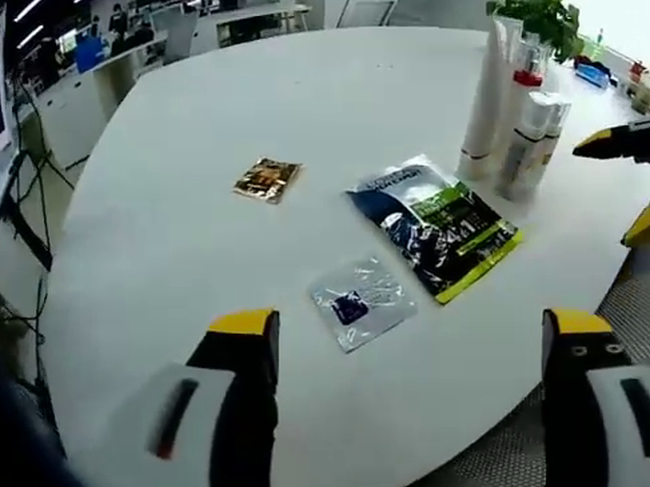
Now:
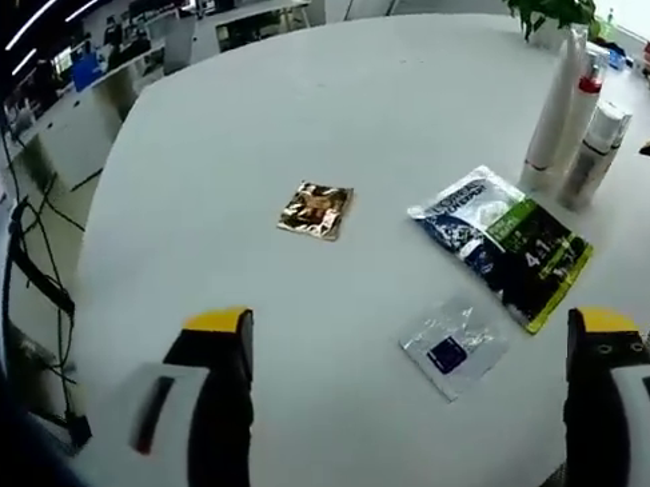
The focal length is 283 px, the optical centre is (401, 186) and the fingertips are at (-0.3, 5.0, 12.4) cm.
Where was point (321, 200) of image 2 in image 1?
[273, 171]
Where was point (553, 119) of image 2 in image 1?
[484, 108]
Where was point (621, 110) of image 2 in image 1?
[555, 98]
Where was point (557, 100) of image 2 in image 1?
[487, 89]
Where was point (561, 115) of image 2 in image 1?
[493, 105]
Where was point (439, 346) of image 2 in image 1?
[343, 298]
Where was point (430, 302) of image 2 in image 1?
[344, 261]
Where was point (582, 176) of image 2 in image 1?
[515, 164]
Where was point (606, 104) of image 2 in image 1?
[539, 94]
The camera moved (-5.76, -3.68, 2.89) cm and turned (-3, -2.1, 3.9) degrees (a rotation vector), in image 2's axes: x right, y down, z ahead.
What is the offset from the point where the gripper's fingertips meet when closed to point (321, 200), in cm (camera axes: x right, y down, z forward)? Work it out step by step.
Match in image 1: (273, 171)
Lens distortion: too large to triangulate
Depth ≈ 28.2 cm
Right of the camera ≈ -8.3 cm
Down from the camera ≈ 1.5 cm
Offset = (right, down, depth) - fingertips = (-8.3, 1.5, 28.2) - (-0.3, 5.0, 12.4) = (-8.0, -3.5, 15.8) cm
Between the fingers? no
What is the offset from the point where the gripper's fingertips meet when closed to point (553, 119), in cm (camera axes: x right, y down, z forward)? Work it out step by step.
Match in image 1: (484, 108)
Lens distortion: too large to triangulate
Depth ≈ 23.7 cm
Right of the camera ≈ 14.5 cm
Down from the camera ≈ -6.4 cm
Offset = (right, down, depth) - fingertips = (14.5, -6.4, 23.7) - (-0.3, 5.0, 12.4) = (14.8, -11.4, 11.3) cm
Between the fingers? no
